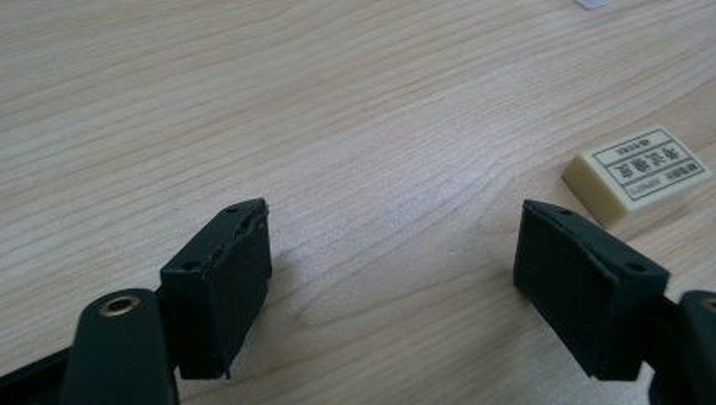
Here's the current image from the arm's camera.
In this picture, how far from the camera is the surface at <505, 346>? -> Approximately 3.9 inches.
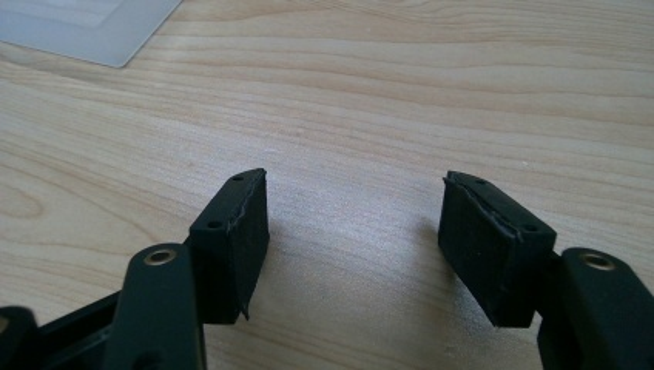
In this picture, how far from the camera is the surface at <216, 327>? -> Approximately 3.8 inches.
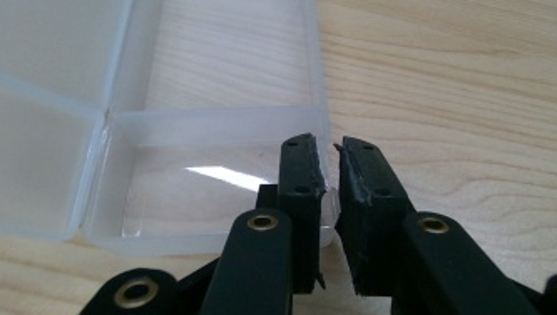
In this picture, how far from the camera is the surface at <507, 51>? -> Approximately 6.2 inches.
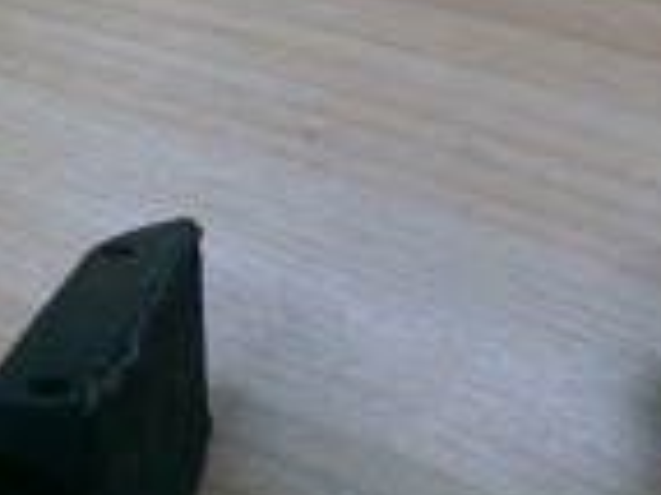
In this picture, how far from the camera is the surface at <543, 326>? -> Approximately 4.5 inches.
